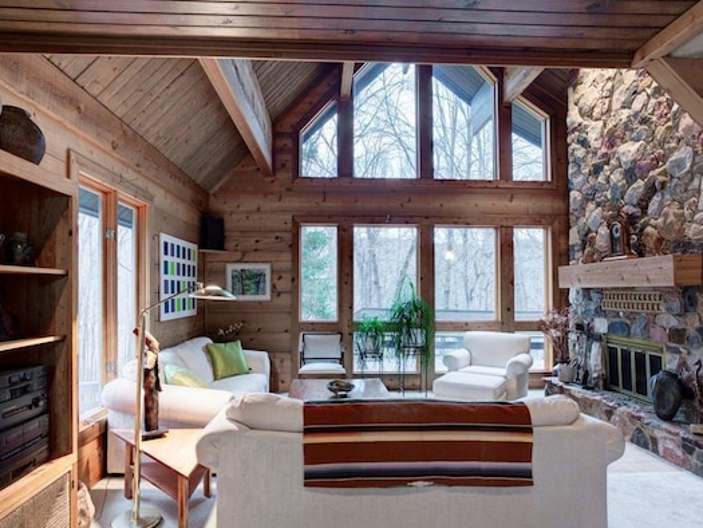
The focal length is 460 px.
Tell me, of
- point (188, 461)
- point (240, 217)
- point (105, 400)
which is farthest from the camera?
point (240, 217)

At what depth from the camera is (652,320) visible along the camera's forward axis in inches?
162

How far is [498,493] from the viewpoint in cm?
196

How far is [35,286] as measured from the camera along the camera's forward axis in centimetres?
212

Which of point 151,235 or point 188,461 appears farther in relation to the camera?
point 151,235

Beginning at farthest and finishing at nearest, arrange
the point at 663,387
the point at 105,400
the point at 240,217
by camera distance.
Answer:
the point at 240,217 > the point at 663,387 > the point at 105,400

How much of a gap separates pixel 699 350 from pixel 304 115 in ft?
16.1

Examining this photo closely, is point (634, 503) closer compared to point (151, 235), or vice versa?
point (634, 503)

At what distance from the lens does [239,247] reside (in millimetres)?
5998

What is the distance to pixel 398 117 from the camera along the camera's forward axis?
6268 millimetres

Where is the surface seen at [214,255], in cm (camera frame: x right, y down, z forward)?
(-175, -11, 596)

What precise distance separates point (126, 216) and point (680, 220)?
4.57 meters

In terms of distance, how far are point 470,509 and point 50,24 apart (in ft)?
8.83

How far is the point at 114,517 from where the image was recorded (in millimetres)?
2655

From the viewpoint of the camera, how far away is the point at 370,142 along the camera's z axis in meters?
6.21

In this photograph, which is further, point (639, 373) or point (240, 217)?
point (240, 217)

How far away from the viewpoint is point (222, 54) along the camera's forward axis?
214 cm

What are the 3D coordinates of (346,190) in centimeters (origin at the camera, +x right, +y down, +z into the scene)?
(-7, -95, 609)

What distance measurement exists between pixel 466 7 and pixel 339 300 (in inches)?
178

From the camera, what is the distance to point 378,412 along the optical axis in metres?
2.00

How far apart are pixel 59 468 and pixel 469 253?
5.24 metres

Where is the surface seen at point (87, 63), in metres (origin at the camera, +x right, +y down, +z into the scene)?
(-1.57, -1.19, 2.77)

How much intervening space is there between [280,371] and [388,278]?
6.12 feet
